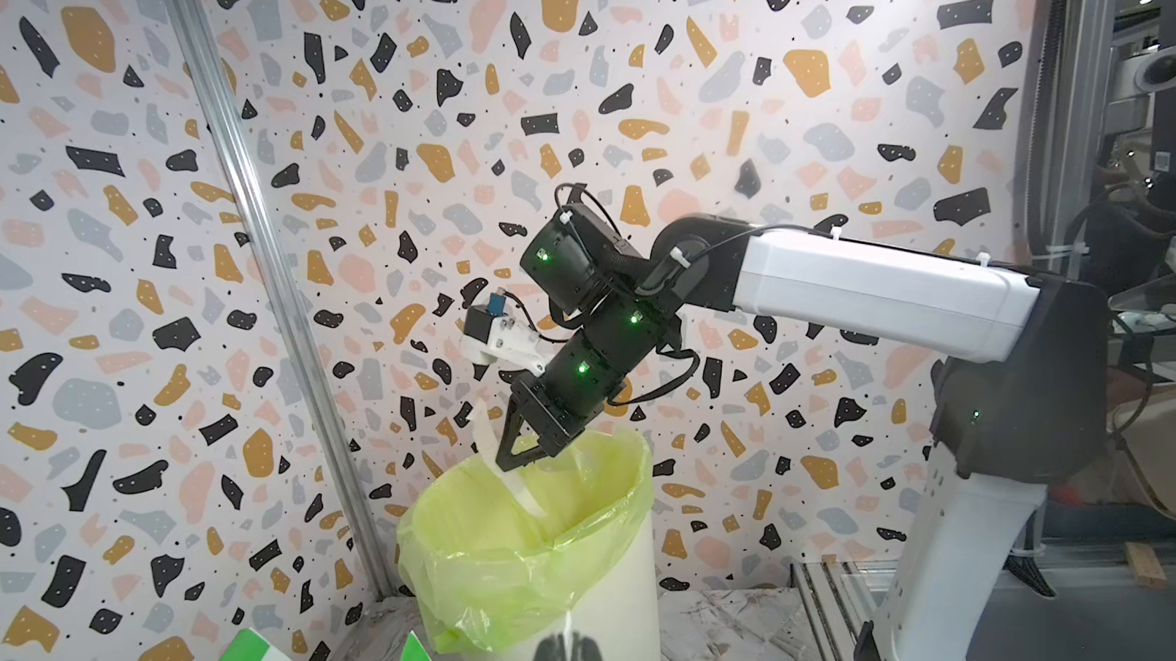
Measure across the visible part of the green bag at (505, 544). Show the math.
Real span ≈ 24.2 cm
Endpoints: (410, 587), (651, 480)
Span in pixels = √((651 - 410)² + (587 - 480)²) = 264 px
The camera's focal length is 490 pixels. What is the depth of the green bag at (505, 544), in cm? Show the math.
Distance from the camera = focal length · real span / span in pixels = 490 · 24.2 / 264 = 44.9 cm
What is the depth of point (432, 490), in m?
0.578
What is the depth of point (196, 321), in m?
0.644
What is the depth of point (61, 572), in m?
0.484
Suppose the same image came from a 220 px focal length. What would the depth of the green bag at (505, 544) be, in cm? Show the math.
Distance from the camera = focal length · real span / span in pixels = 220 · 24.2 / 264 = 20.2 cm
